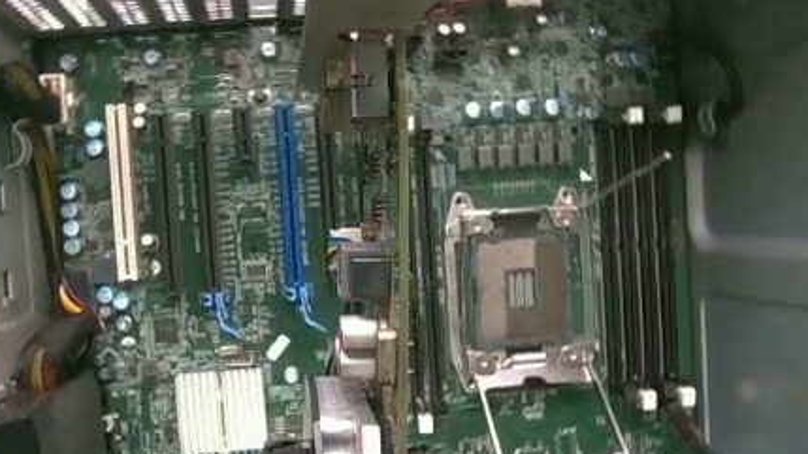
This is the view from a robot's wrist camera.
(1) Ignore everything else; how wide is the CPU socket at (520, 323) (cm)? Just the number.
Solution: 6.6
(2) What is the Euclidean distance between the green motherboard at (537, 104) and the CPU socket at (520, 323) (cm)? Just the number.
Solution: 11.3
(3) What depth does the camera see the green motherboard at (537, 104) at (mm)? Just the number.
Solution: 380
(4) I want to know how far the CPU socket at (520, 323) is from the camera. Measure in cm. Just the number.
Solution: 38.0
